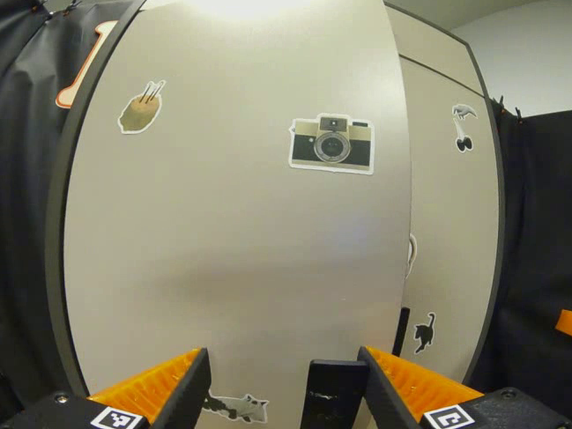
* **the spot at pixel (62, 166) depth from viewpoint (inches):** 7
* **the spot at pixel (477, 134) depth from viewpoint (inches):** 13
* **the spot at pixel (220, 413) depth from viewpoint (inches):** 6
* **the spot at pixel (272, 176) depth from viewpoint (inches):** 6
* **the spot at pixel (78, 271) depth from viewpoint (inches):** 6
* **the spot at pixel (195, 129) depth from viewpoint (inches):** 7
